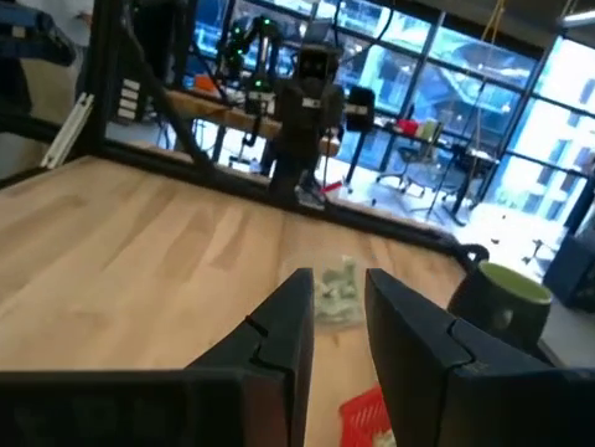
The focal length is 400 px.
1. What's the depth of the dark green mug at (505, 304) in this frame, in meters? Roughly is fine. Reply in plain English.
The distance from the camera to the dark green mug at (505, 304) is 0.42 m.
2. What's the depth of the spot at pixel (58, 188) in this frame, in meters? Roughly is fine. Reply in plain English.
The distance from the camera to the spot at pixel (58, 188) is 0.58 m.
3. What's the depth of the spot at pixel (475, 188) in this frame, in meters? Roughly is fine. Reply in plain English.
The distance from the camera to the spot at pixel (475, 188) is 4.63 m.
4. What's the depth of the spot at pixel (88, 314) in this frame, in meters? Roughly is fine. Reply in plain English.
The distance from the camera to the spot at pixel (88, 314) is 0.37 m.
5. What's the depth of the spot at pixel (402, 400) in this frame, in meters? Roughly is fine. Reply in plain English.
The distance from the camera to the spot at pixel (402, 400) is 0.08 m.
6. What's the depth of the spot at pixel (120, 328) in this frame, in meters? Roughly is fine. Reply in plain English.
The distance from the camera to the spot at pixel (120, 328) is 0.36 m.
